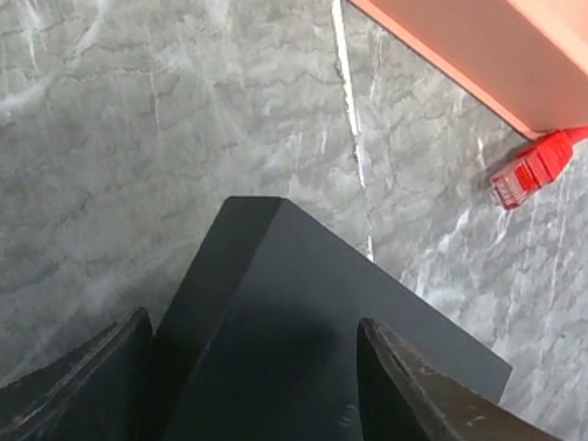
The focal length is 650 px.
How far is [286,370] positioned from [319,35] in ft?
0.299

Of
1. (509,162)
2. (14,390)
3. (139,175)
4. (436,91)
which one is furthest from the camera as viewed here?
(509,162)

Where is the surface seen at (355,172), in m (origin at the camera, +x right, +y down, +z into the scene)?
(0.018, -0.014, 0.189)

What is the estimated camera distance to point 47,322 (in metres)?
0.139

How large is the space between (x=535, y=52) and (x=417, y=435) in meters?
0.136

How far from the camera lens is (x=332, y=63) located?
7.18 inches

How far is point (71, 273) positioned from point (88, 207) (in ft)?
0.050

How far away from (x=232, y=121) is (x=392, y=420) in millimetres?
90

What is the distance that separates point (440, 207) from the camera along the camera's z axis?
0.688ft

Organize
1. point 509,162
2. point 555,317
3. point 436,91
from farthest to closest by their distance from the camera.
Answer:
point 555,317
point 509,162
point 436,91

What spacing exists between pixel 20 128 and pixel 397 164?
10.9 centimetres

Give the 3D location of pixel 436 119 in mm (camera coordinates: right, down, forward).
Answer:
(45, -32, 207)

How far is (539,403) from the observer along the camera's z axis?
246 millimetres

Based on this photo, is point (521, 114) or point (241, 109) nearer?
point (241, 109)

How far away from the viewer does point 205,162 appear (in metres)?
0.161

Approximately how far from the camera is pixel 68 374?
0.103 m

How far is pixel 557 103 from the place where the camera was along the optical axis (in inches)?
8.22

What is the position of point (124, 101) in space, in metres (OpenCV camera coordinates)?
(-0.039, -0.027, 0.148)

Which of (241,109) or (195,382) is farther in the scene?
(241,109)

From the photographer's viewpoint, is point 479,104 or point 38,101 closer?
point 38,101

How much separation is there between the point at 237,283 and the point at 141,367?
0.093 ft

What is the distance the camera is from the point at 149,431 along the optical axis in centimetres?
13.5

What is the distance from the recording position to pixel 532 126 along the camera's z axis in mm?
228
